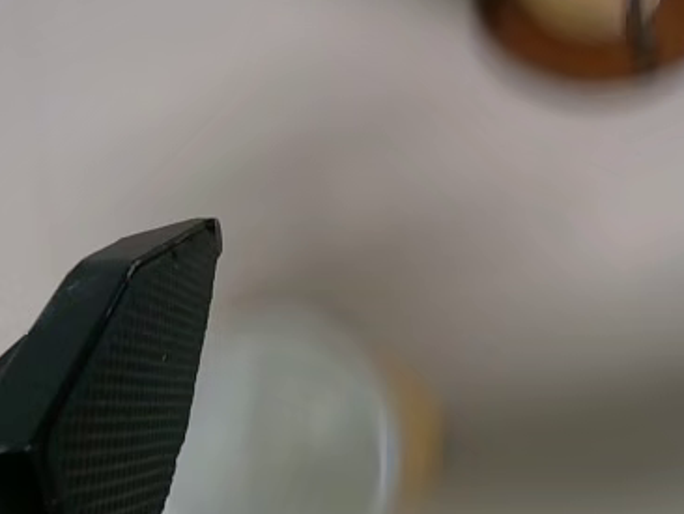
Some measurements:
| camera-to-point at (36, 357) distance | 6.7 centimetres |
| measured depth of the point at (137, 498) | 7.8 centimetres |
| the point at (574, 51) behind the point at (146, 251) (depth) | 19.2 centimetres |
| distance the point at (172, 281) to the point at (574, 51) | 23.1 centimetres |
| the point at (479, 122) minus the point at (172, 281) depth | 20.8 centimetres |
